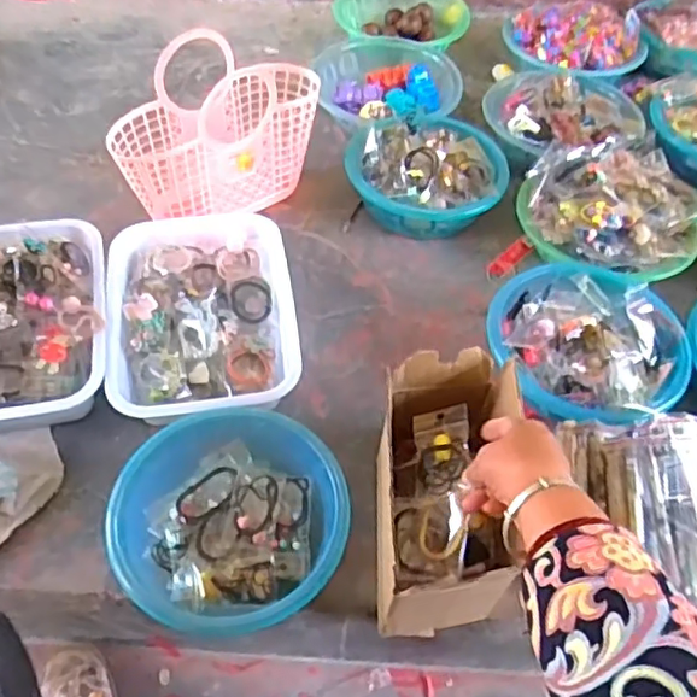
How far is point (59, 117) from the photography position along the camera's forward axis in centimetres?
115.5

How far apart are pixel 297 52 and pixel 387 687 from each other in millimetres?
1118

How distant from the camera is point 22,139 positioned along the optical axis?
1102 mm

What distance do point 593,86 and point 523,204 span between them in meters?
0.336

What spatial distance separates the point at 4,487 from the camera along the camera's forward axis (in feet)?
2.357

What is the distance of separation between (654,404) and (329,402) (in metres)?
0.361

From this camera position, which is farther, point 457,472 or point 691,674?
point 457,472

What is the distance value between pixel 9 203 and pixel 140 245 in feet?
0.900

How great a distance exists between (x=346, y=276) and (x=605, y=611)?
633 mm

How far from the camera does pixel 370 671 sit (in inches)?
32.97

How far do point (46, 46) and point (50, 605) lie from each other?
100.9cm

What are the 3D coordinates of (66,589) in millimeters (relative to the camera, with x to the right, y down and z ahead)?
(-279, 238, 699)

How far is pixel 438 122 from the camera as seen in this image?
3.490 feet

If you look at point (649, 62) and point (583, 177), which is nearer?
point (583, 177)

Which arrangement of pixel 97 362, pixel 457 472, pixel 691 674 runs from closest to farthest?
pixel 691 674
pixel 457 472
pixel 97 362

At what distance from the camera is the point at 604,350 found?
31.04 inches

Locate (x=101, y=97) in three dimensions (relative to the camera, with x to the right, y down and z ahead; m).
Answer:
(-0.417, -0.425, 1.197)

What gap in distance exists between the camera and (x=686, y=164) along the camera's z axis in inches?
43.52

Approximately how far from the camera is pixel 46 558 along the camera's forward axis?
2.354ft

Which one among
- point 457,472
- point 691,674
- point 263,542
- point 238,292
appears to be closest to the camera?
point 691,674

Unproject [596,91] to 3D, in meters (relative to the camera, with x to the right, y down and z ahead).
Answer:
(0.398, -0.413, 1.151)

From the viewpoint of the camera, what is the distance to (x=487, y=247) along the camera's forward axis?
103.1 centimetres
